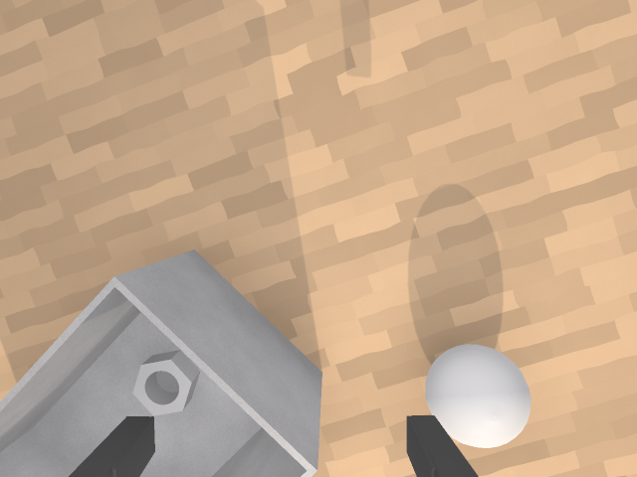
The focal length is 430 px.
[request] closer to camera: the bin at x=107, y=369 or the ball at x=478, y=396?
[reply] the ball
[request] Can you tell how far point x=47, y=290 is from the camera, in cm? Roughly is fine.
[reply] ~22 centimetres
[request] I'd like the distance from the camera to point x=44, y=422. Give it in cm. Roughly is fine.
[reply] ~22 centimetres
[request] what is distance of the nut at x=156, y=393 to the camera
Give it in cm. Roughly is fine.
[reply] ~21 centimetres
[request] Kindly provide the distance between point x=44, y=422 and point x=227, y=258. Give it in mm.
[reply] ~131 millimetres
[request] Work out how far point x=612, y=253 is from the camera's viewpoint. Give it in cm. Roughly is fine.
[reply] ~21 centimetres
